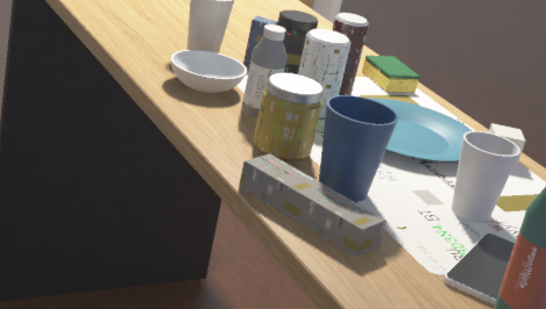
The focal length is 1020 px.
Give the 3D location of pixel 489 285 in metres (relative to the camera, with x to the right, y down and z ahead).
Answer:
(0.242, 0.146, 1.145)

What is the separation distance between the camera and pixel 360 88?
1.683 meters

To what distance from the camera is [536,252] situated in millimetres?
1015

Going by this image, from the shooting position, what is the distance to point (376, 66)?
5.636 feet

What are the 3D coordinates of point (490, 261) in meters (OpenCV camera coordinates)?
(0.255, 0.126, 1.196)

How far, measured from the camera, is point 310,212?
119.3cm

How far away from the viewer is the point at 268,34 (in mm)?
1440

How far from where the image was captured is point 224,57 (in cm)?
158.8

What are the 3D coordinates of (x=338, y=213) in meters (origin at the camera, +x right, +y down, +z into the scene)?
(0.075, 0.067, 1.171)

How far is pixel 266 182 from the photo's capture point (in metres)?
1.232

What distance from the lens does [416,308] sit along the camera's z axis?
1085 millimetres

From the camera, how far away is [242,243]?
2757 millimetres

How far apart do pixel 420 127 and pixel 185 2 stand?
1.940 ft
